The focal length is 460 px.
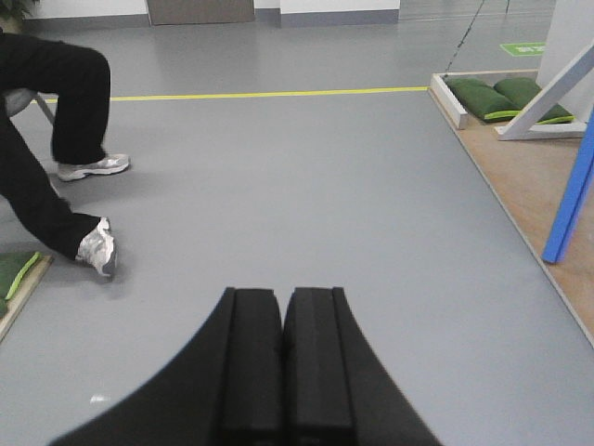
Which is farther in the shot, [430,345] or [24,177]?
[24,177]

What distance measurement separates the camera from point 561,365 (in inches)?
42.87

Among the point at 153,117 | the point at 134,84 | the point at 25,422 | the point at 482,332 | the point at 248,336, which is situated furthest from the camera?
the point at 134,84

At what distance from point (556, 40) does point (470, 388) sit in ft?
6.141

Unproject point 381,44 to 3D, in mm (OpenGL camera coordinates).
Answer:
(671, 1107, -3237)

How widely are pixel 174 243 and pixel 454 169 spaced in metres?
1.116

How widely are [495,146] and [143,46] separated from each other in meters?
2.674

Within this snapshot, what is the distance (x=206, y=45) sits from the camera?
11.349 ft

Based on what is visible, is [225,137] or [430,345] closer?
[430,345]

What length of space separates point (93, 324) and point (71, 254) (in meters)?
0.267

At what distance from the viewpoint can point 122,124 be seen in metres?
2.366

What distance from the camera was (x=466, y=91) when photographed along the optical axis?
2.262 meters

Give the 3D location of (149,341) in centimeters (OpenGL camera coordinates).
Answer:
(-35.7, -36.6, -120.9)

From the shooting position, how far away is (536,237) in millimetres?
1453

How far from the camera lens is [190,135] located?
2.216m

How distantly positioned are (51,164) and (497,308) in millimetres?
1853

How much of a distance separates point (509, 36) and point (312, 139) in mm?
2040

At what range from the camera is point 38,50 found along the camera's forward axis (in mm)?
1567

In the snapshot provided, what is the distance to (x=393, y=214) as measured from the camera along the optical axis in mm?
1611

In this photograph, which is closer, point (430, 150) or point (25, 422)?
point (25, 422)

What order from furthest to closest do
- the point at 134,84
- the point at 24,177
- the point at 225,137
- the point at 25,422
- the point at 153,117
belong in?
the point at 134,84, the point at 153,117, the point at 225,137, the point at 24,177, the point at 25,422

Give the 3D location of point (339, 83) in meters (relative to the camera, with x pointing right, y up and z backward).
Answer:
(0.308, 0.691, -2.676)

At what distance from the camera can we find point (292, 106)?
243.5 centimetres
